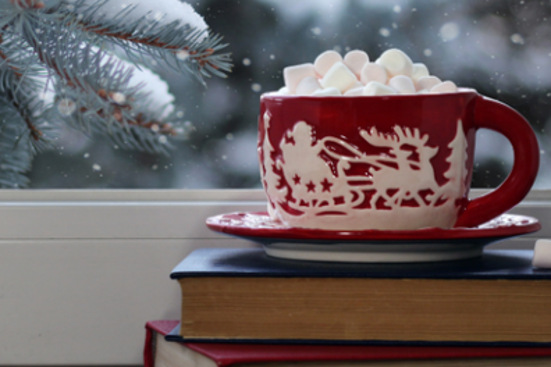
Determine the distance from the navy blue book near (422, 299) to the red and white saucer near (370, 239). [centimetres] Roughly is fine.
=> Roughly 3 cm.
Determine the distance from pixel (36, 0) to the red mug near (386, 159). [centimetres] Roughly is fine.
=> Roughly 23 cm.
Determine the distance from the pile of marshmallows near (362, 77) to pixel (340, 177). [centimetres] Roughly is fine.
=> Roughly 5 cm.
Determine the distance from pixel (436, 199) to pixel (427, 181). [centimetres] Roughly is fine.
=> Roughly 1 cm.
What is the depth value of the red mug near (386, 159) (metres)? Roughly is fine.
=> Roughly 0.51 m.
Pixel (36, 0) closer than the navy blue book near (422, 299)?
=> Nope.
